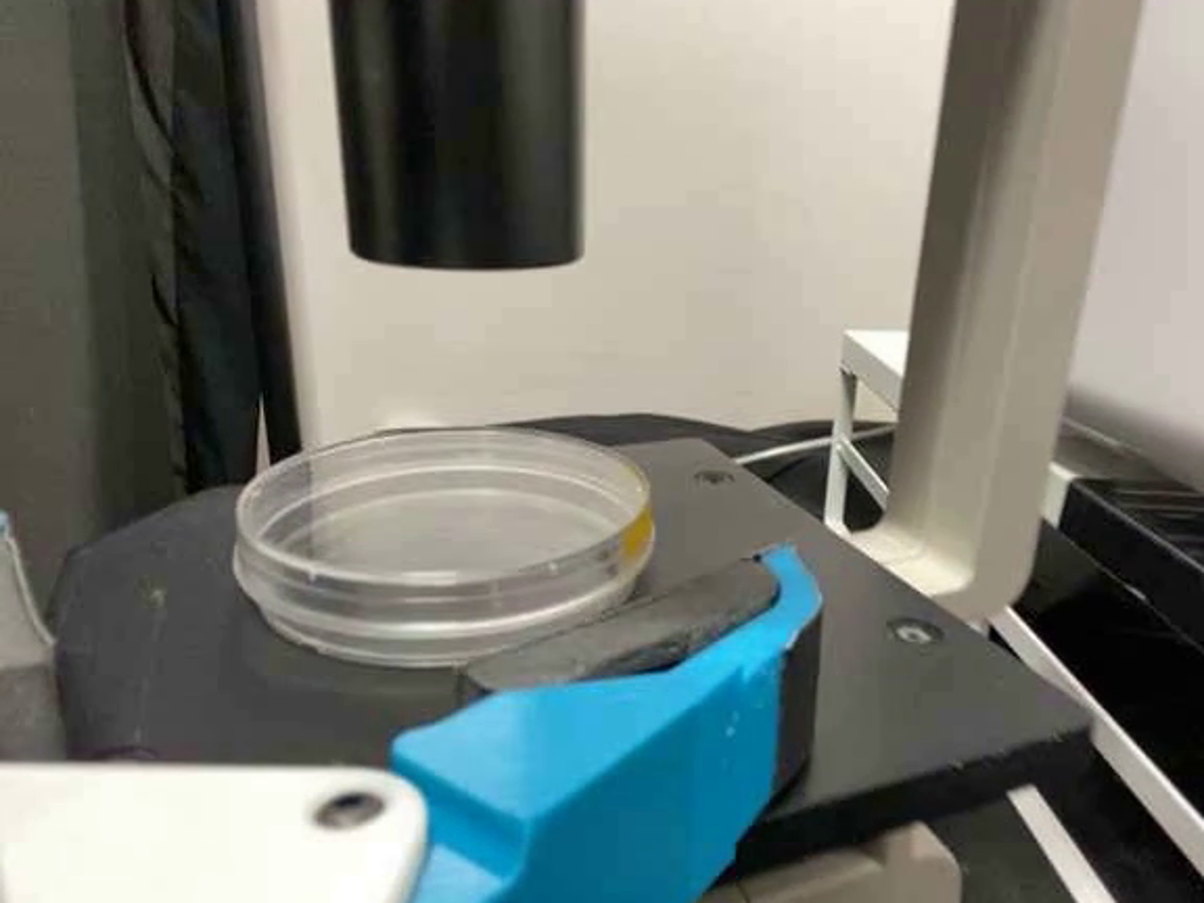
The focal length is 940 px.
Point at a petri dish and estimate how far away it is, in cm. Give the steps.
Location: (450, 548)
Opposite edges: (233, 548), (653, 548)
Size in pixels = 653 − 233 = 420 px
True size ≈ 9.0 cm
Depth = focal length × true size ÷ size in pixels = 940 × 9.0 ÷ 420 = 20.1 cm
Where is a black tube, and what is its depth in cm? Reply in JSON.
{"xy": [462, 130], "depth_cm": 15.5}
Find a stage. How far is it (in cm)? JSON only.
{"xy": [899, 705], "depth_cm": 18.3}
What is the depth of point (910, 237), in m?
1.08
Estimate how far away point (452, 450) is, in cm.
24.4
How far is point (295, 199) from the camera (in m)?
0.98
